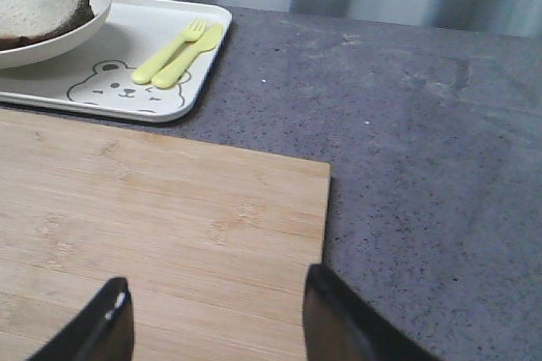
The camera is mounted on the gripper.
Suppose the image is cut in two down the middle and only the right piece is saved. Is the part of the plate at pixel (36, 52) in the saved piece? no
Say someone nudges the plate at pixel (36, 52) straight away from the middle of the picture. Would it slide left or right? left
